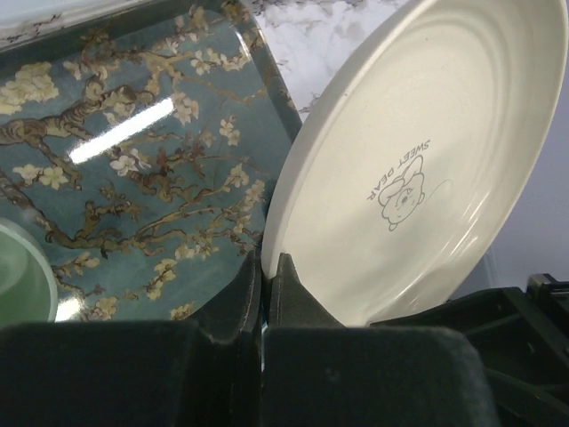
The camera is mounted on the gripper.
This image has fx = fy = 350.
is the spot at (397,333) nearer to camera compared to the spot at (149,120)
True or false?
true
Can you tell if the spot at (317,175) is closer to the camera than the spot at (519,62)? True or false?
true
Guess how far the spot at (448,218) is from the lens. Give it in cm.
22.5
Straight-line distance, the spot at (30,190) to the spot at (212,33)? Give it in cm.
18.7
If I'm looking through this camera, how far away is the spot at (212,33)? Give it in cm.
29.4
Tell me if the spot at (30,190) is beyond 13 cm from the camera. True or false?
true
